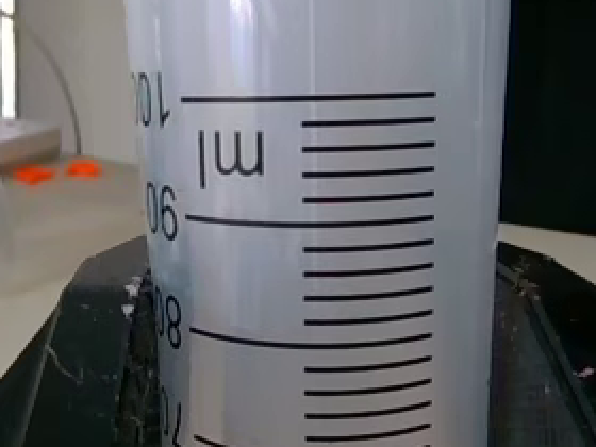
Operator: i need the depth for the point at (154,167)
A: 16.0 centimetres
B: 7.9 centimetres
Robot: B
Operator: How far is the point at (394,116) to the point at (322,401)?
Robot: 2.6 centimetres
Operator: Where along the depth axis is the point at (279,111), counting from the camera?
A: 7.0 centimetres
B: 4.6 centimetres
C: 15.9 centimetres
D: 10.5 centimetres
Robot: A
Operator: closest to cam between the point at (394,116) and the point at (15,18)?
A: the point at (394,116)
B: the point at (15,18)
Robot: A
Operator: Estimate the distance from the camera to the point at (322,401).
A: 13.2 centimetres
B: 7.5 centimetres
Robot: B
